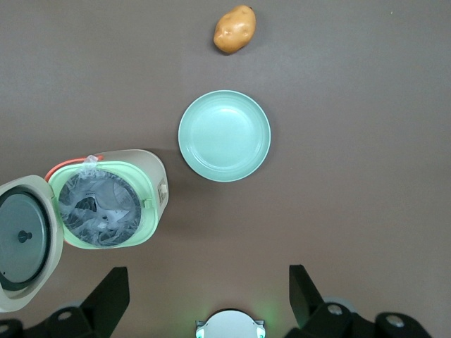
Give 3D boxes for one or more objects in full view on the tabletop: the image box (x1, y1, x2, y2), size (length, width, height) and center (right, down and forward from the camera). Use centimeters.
- turquoise plate: [178, 90, 271, 182]; [19.3, 19.3, 1.9]; [-0.2, -6.9, 60.1] cm

